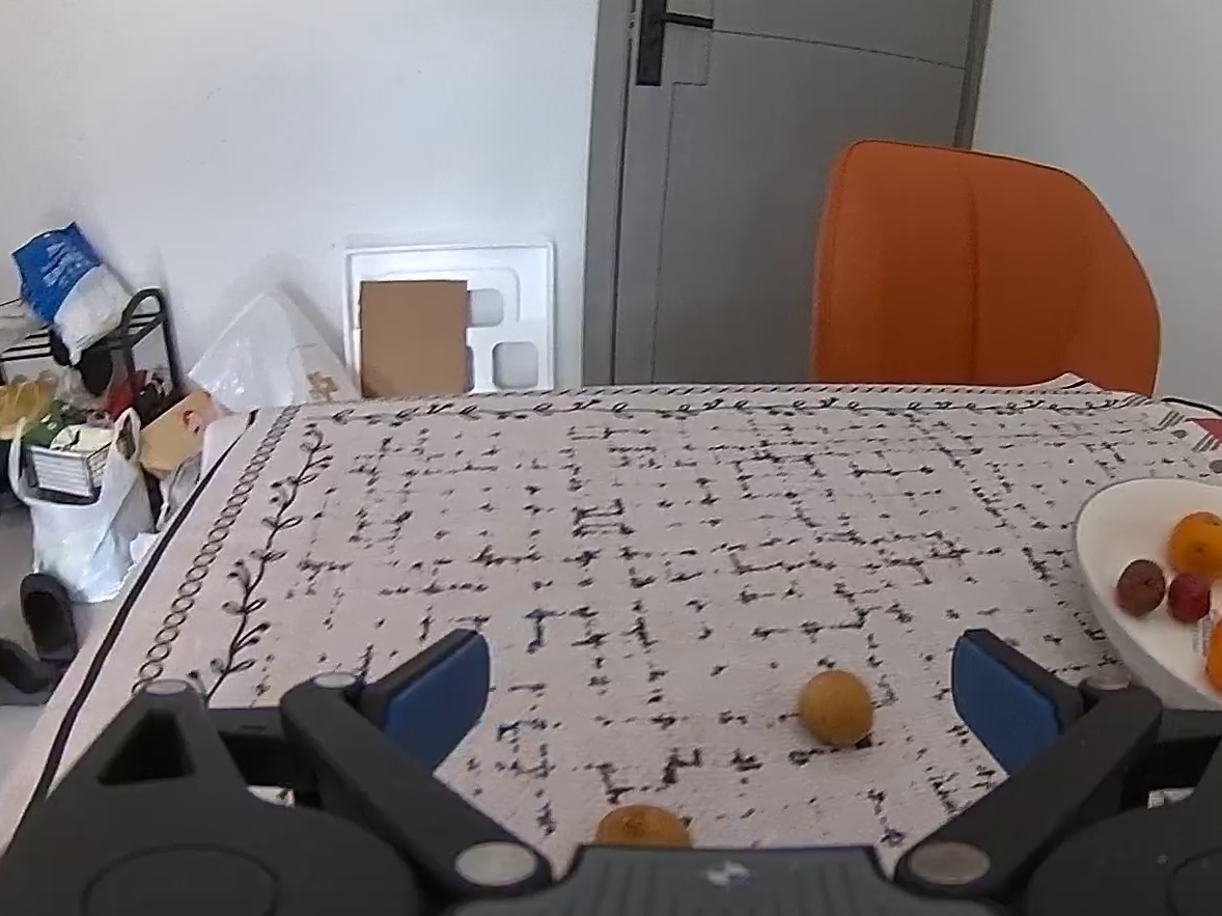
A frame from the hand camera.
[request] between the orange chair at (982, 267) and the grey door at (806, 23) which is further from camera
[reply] The grey door is farther.
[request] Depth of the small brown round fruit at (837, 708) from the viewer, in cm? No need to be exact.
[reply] Its depth is about 25 centimeters.
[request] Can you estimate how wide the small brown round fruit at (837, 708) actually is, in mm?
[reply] About 28 millimeters across.
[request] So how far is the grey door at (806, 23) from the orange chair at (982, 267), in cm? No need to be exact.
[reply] Around 97 centimeters.
